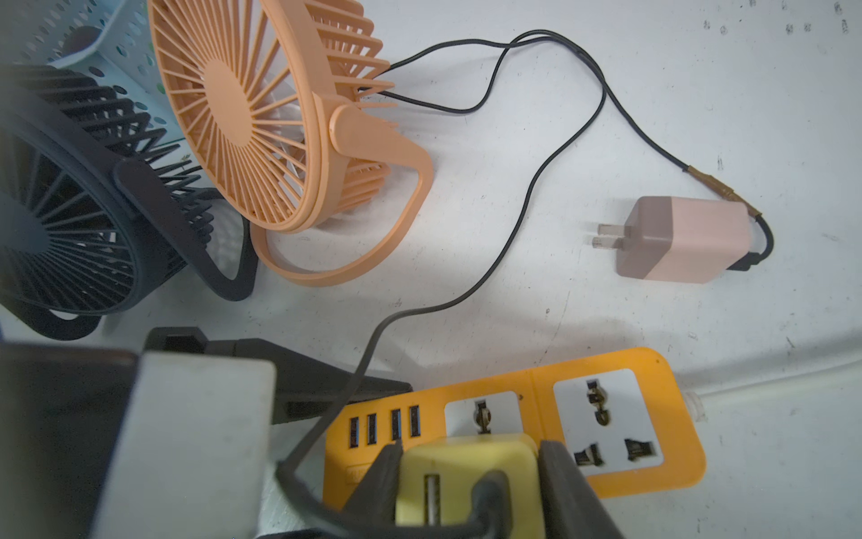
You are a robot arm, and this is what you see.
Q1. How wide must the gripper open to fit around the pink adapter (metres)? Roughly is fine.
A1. 0.04 metres

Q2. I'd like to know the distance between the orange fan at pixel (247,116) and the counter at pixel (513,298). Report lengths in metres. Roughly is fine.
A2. 0.17 metres

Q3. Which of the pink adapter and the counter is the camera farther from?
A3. The counter

